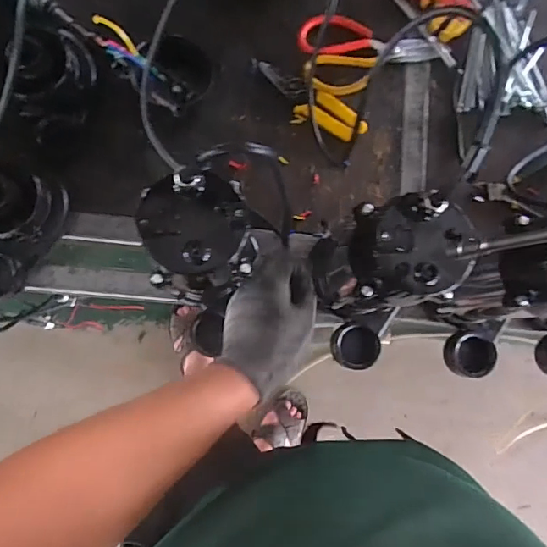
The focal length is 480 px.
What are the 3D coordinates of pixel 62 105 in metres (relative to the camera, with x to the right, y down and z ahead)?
(-0.255, -0.203, 0.574)

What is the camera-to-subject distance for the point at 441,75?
664mm

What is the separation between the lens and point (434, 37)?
2.183ft

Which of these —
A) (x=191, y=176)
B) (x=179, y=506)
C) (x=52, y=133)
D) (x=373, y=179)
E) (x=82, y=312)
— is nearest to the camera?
(x=191, y=176)

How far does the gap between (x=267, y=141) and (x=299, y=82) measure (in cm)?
9.0

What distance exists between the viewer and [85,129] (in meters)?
0.59

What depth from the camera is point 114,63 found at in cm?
58.9

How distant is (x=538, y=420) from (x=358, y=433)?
55.9cm

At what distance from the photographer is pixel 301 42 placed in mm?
636

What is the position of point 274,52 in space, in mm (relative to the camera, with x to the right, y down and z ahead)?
(2, -303, 657)

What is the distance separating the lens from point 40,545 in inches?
10.67

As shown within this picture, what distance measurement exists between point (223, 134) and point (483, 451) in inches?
47.21

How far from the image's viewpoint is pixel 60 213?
56.9cm

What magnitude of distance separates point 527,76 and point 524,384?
3.413 ft

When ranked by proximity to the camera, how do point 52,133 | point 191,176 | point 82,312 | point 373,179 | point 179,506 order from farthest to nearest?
point 82,312 > point 373,179 > point 52,133 > point 179,506 > point 191,176

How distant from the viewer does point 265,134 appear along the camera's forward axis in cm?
62.8

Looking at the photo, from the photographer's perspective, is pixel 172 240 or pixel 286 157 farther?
pixel 286 157

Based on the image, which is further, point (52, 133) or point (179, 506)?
point (52, 133)

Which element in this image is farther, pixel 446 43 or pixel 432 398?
pixel 432 398

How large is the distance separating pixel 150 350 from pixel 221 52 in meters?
0.93

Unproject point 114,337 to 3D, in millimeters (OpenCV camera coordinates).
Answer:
(-441, 178, 1324)

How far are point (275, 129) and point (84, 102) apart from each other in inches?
9.49

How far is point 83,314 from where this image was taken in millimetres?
1276
